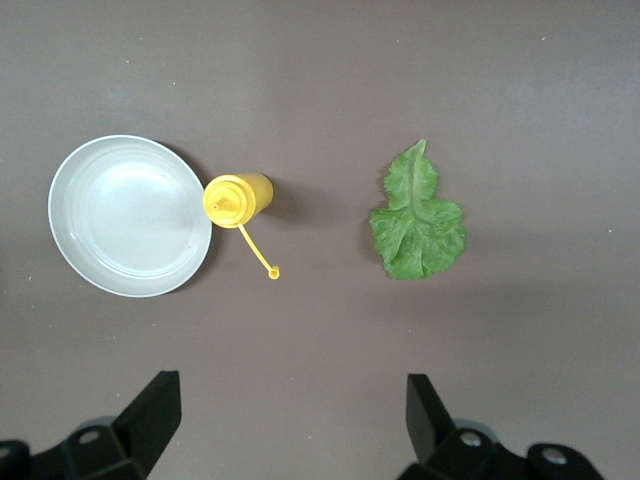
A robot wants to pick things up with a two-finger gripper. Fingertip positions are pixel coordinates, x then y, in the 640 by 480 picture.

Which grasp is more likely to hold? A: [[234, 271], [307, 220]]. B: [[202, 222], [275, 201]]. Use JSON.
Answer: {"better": "B", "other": "off_balance"}

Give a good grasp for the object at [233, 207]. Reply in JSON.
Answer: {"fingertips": [[202, 218], [271, 193]]}

